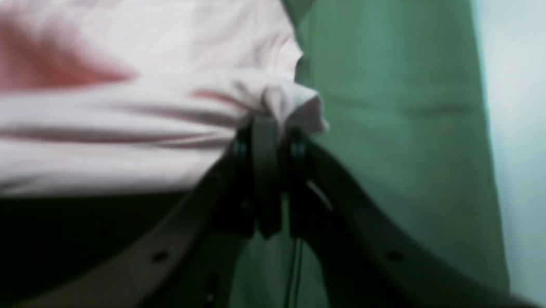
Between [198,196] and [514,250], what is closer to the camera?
[198,196]

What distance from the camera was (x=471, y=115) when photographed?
0.824 ft

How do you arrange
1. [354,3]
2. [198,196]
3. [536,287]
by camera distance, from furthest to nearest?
[354,3], [536,287], [198,196]

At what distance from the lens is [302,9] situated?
0.945 feet

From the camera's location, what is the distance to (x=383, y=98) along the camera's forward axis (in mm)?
265

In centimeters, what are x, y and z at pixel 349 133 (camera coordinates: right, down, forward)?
(6.9, -1.9, 25.8)

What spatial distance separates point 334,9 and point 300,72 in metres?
0.079

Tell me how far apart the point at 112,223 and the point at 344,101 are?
0.220 meters

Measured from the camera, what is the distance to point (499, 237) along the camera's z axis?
0.752 ft

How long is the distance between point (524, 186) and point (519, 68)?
0.383ft

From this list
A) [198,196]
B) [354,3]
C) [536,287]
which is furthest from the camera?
[354,3]

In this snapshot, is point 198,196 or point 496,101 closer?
point 198,196

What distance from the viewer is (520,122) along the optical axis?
0.260 meters

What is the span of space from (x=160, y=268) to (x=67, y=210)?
0.716 feet

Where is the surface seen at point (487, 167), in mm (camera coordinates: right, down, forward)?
(187, 11, 242)

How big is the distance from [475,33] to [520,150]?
0.396ft

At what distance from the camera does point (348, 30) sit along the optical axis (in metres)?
0.283

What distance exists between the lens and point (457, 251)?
0.742 ft

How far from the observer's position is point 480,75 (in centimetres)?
26.5

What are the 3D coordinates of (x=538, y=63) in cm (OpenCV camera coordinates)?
(26.2, -8.9, 27.4)

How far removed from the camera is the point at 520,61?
0.274 meters

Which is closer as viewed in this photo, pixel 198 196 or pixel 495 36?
pixel 198 196

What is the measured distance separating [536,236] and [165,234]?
0.308 m
